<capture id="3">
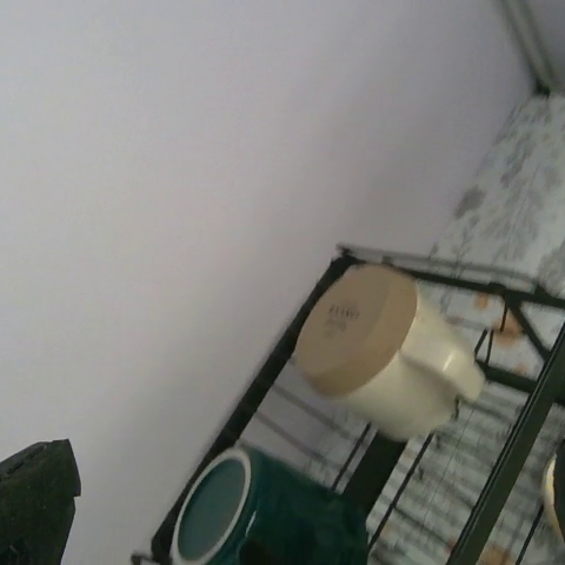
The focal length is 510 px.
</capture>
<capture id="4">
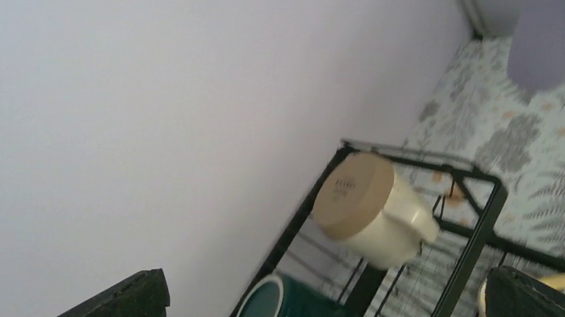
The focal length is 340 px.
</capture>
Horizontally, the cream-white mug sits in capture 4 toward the right.
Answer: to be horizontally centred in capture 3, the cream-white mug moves left.
